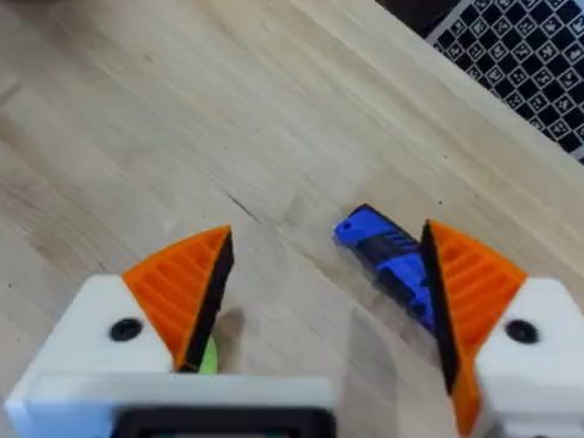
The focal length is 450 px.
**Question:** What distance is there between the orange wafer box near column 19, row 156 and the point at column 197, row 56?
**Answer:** I can't find the orange wafer box in this picture.

**Question:** How far from the point at column 572, row 71 is the checkerboard sheet near column 550, row 61?
**Answer:** Around 6.8 cm.

**Question:** Estimate depth: the point at column 95, row 112.
**Answer:** Around 40.8 cm.

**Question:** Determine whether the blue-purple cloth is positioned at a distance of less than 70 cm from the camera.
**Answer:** No blue-purple cloth in view, so I can't say.

